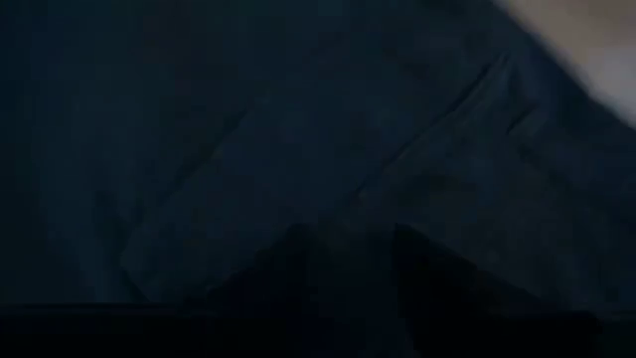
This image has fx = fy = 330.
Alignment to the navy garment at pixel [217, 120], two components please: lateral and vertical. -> Approximately 6.3 centimeters to the left and 2.7 centimeters up.
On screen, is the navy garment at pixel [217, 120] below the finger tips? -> No.
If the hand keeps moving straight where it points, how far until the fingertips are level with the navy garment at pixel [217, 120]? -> Something like 6.6 centimeters.
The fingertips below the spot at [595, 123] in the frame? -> Yes.
